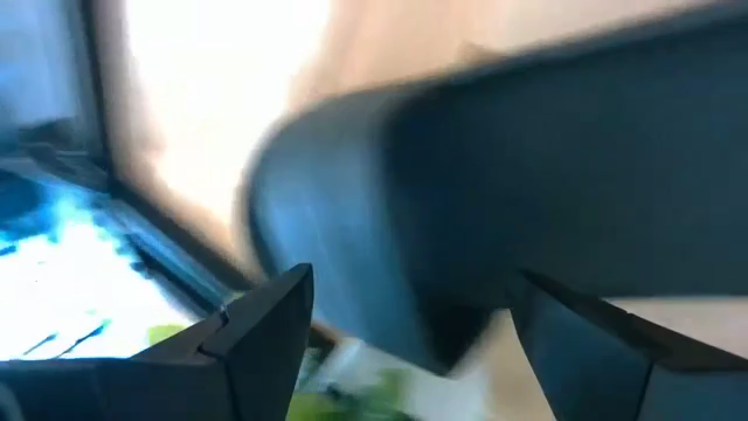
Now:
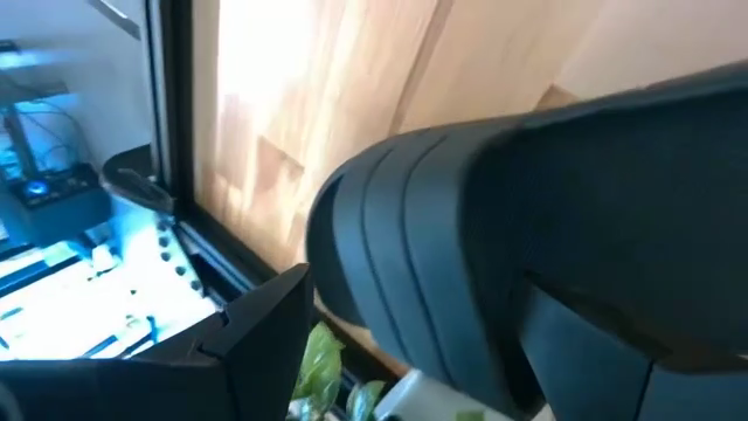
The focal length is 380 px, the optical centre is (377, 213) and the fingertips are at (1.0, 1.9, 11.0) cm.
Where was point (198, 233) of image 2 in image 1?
[133, 210]
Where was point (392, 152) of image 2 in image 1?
[322, 112]
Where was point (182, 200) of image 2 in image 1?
[112, 176]
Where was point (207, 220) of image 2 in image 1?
[143, 197]
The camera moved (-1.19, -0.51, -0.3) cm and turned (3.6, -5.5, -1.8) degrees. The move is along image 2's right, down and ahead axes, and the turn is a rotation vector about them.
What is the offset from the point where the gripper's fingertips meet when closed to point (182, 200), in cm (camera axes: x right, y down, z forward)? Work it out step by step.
Same point in image 1: (112, 176)
Lens distortion: small, but the parallax is too slight for a reliable depth
Depth by eye ≈ 29.4 cm
Right of the camera = (x - centre x) * depth / focal length = (182 - 377) * 29.4 / 380 = -15.1 cm
Down from the camera = (y - centre y) * depth / focal length = (200 - 213) * 29.4 / 380 = -1.0 cm
From the fingertips = (right, down, depth) - fingertips = (-15.1, -1.0, 29.4) - (1.0, 1.9, 11.0) = (-16.1, -2.9, 18.4) cm
Would closing now pinch that exact spot? no
